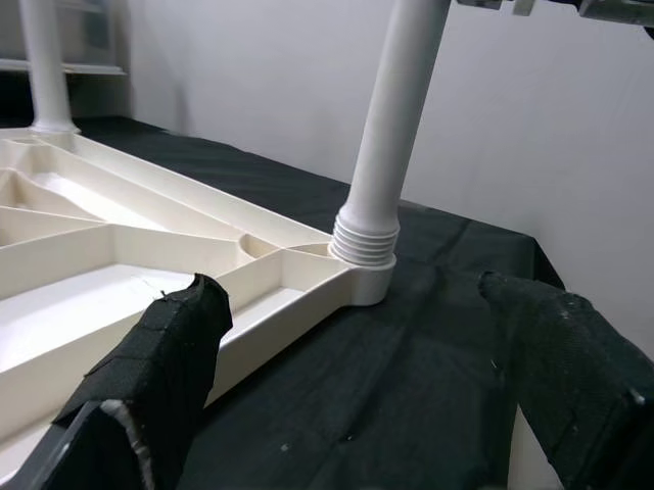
Prompt: What distance separates the spot at pixel (411, 354) from the camera?
A) 14.4 centimetres B) 7.9 centimetres C) 26.4 centimetres
Response: C)

Prompt: What distance separates the spot at pixel (30, 328) from the camera?
A) 23.0 centimetres B) 11.7 centimetres
Response: A)

Prompt: What distance separates the spot at pixel (204, 67) from the camera?
A) 50.3 centimetres B) 109.9 centimetres C) 74.3 centimetres
Response: C)

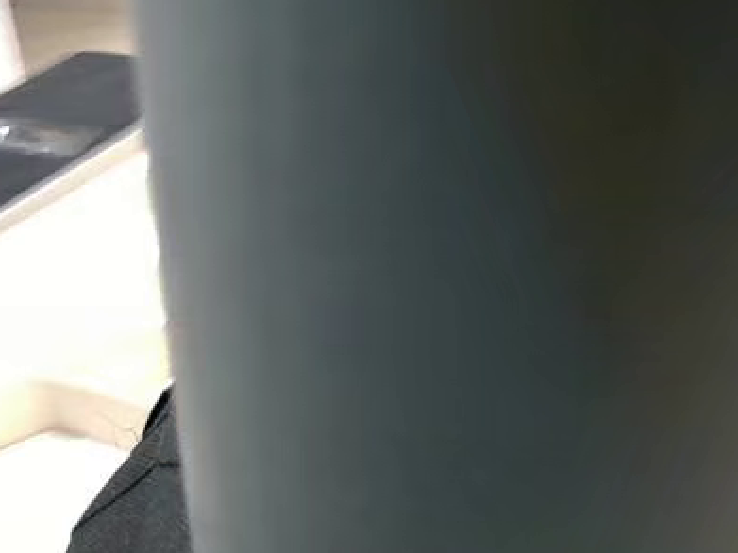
Prompt: What distance separates the spot at pixel (380, 291) from the camera?
A) 4.7 centimetres B) 48.7 centimetres C) 10.3 centimetres D) 22.3 centimetres
Response: A)

Prompt: What distance separates the spot at pixel (574, 208) from the camera?
A) 4.4 centimetres B) 8.9 centimetres
Response: A)

Prompt: What distance separates the spot at pixel (357, 193) from the camera?
A) 2.1 centimetres B) 4.5 centimetres
Response: B)

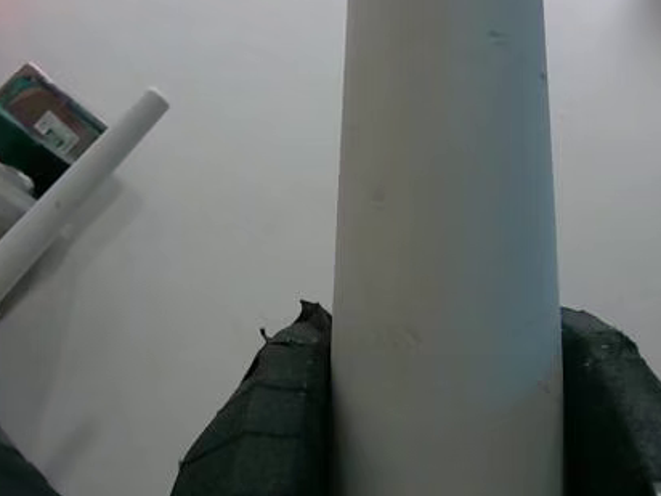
Prompt: What distance separates the spot at pixel (353, 297) from the camera?
A) 13.3 centimetres B) 8.1 centimetres C) 21.9 centimetres D) 35.9 centimetres
Response: B)

Prompt: What distance separates the spot at pixel (340, 485) from the camera?
A) 7.8 centimetres B) 16.0 centimetres
Response: A)

Prompt: What distance separates the spot at pixel (653, 466) from the camera?
A) 3.0 centimetres B) 6.1 centimetres C) 1.5 centimetres D) 12.4 centimetres
Response: B)

